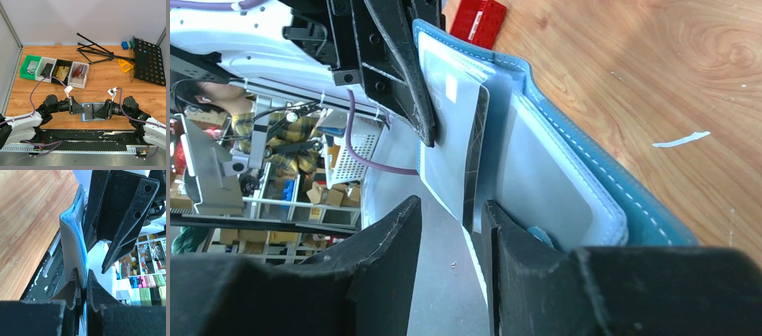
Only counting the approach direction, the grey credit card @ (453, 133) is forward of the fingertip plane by 1 inch.
